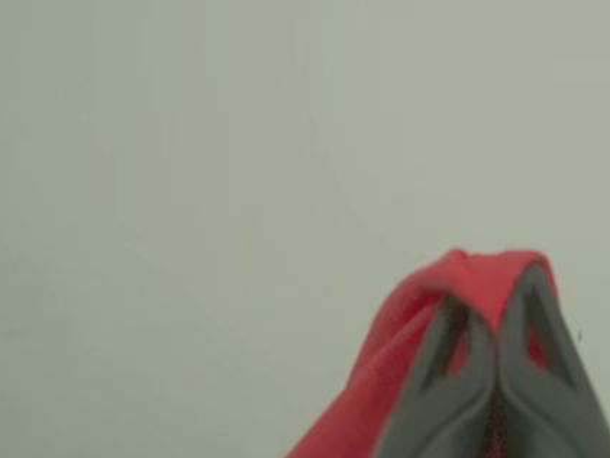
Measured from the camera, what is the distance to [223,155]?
0.39 metres

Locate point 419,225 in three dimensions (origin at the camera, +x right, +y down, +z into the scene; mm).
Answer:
(67, -2, 417)

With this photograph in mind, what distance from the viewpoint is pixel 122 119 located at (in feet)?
1.24

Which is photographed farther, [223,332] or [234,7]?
[223,332]

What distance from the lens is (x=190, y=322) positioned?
0.42 metres

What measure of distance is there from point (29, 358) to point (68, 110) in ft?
0.43

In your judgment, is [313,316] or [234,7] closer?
[234,7]

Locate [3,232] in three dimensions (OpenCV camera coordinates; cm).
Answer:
(-14.3, 0.2, 38.6)

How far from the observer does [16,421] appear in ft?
1.37

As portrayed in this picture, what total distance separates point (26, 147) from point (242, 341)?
148 millimetres

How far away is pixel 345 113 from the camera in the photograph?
390 millimetres

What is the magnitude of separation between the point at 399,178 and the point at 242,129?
0.09 m

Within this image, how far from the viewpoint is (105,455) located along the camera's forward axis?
1.421ft

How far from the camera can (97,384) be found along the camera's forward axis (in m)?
0.42

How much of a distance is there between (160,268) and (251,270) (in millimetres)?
47

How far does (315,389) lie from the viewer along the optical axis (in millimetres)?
441

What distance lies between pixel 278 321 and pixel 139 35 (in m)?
0.17

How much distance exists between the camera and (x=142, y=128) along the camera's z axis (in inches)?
14.95

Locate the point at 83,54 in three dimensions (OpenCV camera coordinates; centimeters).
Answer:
(-10.0, -8.1, 36.5)

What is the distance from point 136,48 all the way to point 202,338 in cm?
15.7
